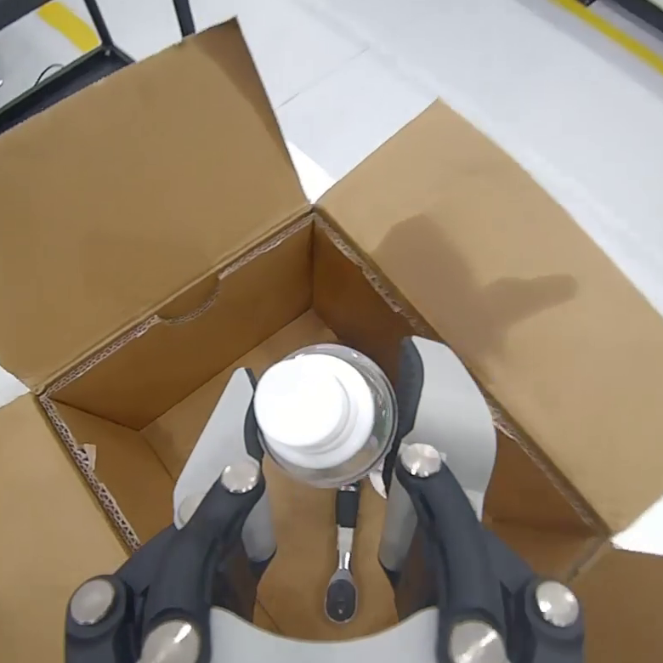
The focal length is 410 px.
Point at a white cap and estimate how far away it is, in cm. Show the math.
Position in the image: (312, 401)
Edges: (259, 427), (371, 396)
Span in pixels = √((371 - 259)² + (427 - 396)²) = 116 px
Real span ≈ 2.8 cm
Distance from the camera = focal length × real span / span in pixels = 410 × 2.8 / 116 = 9.9 cm
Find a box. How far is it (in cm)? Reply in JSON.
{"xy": [135, 246], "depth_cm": 24.6}
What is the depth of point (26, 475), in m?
0.228
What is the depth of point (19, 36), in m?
1.288
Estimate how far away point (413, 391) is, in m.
0.105
